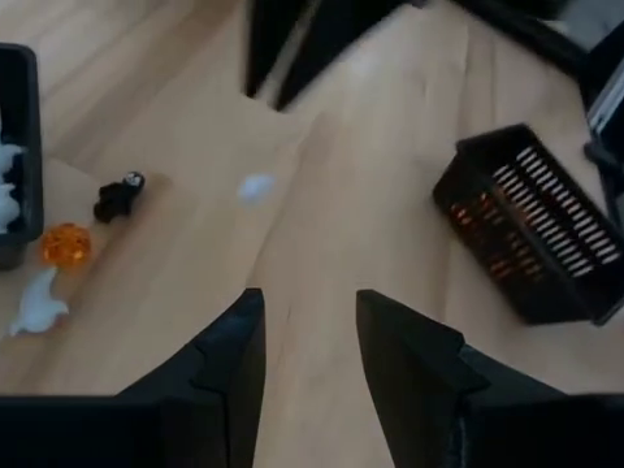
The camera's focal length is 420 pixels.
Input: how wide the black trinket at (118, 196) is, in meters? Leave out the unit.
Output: 0.021
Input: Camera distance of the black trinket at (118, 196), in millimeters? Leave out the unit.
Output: 239
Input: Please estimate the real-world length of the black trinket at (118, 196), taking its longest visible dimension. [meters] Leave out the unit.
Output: 0.031
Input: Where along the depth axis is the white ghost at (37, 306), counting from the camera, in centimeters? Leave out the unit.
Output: 19.8
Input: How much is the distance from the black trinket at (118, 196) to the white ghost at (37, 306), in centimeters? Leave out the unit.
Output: 7.3
